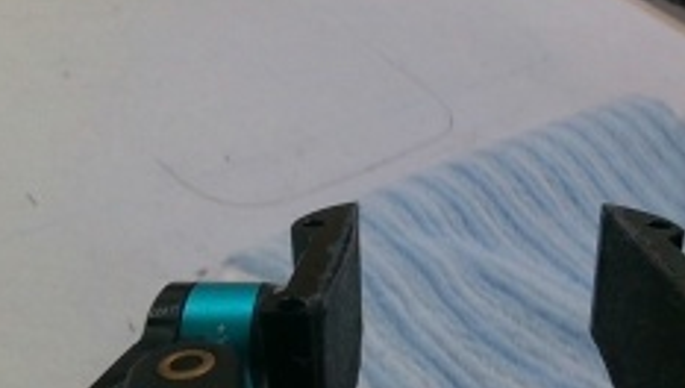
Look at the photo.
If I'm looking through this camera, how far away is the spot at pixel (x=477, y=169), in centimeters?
25.7

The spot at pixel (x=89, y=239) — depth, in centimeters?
19.8

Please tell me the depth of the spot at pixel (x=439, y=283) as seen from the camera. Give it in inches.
8.1

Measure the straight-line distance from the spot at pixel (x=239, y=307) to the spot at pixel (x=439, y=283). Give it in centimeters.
13.5

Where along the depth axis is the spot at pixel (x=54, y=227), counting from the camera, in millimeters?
198

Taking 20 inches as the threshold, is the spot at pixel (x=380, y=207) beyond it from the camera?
no

